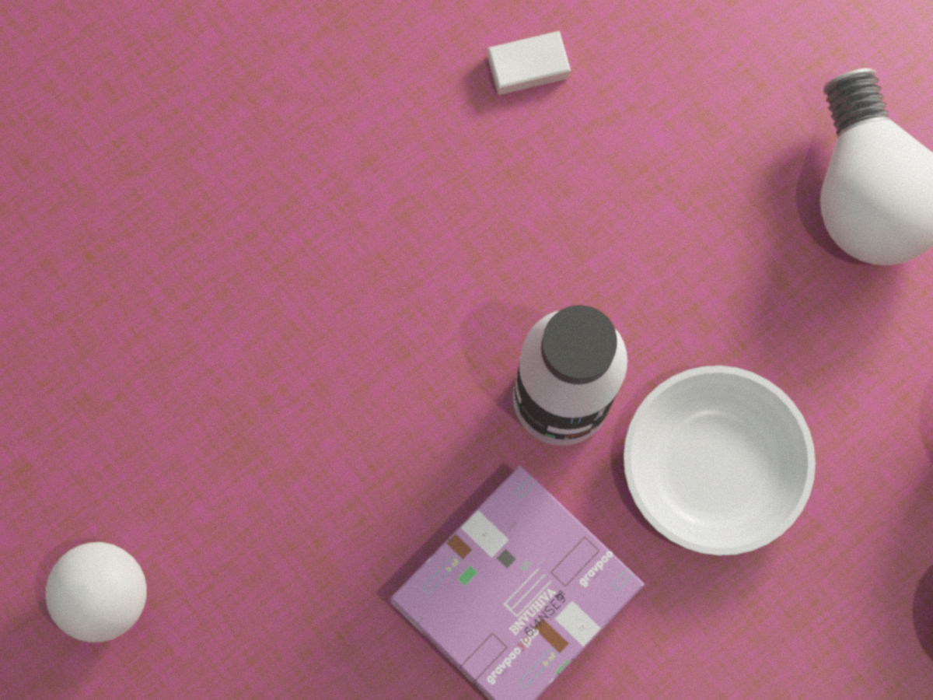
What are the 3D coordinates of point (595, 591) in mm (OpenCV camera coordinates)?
(56, 105, 824)

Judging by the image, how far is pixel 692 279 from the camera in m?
0.882

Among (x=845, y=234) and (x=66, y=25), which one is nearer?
(x=845, y=234)

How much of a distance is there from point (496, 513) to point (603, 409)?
7.0 cm

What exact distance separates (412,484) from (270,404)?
7.4 centimetres

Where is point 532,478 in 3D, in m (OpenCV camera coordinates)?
(0.029, 0.056, 0.835)

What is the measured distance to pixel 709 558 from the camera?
0.853 m

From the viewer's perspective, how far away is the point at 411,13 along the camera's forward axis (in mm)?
909

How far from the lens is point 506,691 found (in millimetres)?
814

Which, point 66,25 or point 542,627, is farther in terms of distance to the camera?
point 66,25

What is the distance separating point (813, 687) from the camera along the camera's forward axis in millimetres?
841

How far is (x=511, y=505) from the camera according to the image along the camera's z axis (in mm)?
832

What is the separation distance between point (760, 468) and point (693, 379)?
51 millimetres

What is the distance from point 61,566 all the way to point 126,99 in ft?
0.745

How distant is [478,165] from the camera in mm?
892

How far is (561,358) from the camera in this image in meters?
0.756

